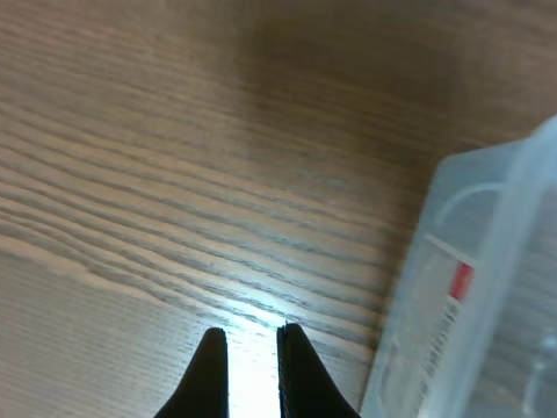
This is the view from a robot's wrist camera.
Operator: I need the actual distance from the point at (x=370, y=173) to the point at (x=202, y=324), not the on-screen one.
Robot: 12 centimetres
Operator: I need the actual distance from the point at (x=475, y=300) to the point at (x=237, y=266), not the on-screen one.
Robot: 13 centimetres
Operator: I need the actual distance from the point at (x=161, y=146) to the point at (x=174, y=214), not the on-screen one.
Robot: 4 centimetres
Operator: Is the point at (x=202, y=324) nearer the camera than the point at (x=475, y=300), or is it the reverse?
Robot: the point at (x=475, y=300)
